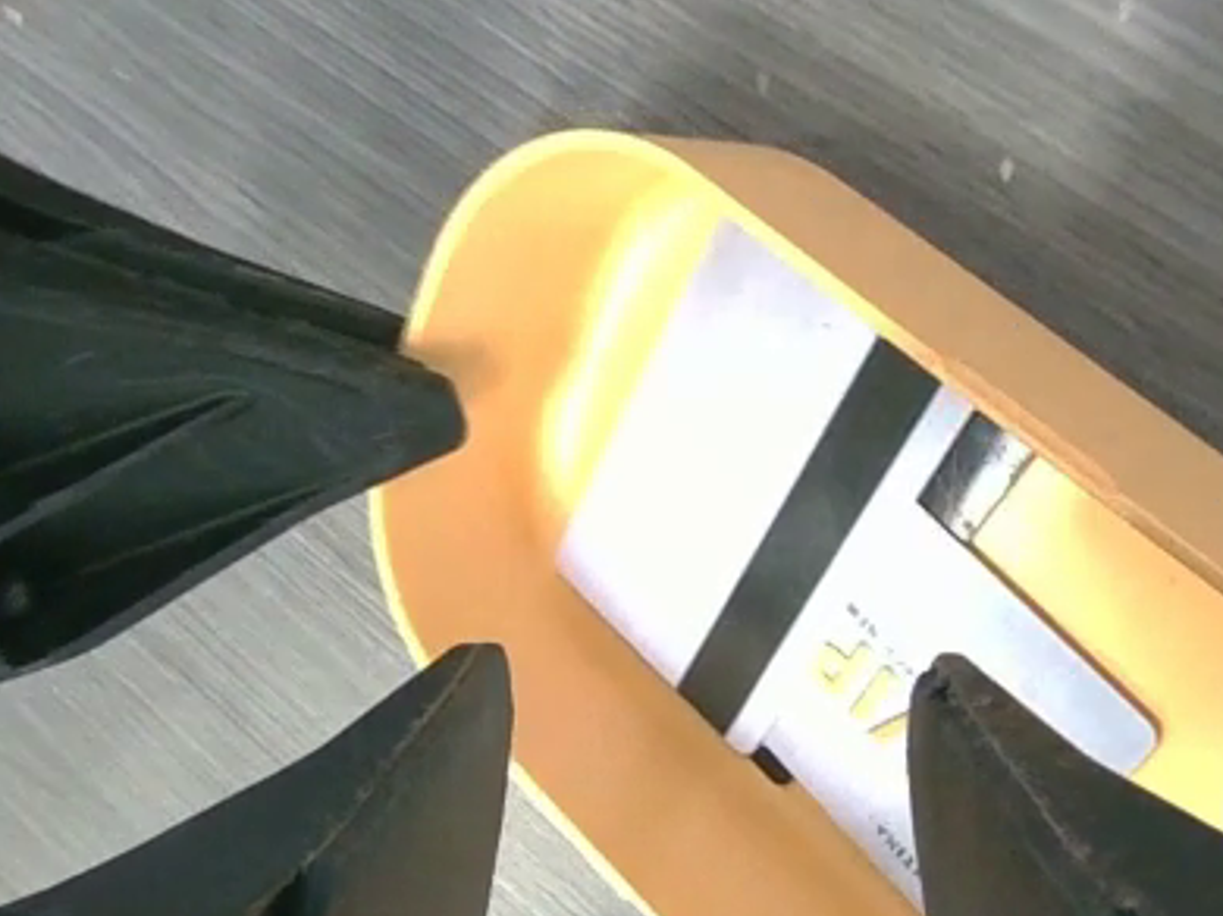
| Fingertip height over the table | 3.3 inches |
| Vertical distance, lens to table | 7.9 inches |
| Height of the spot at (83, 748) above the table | 0.0 inches |
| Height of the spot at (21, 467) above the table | 3.5 inches |
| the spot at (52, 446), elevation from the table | 3.4 inches |
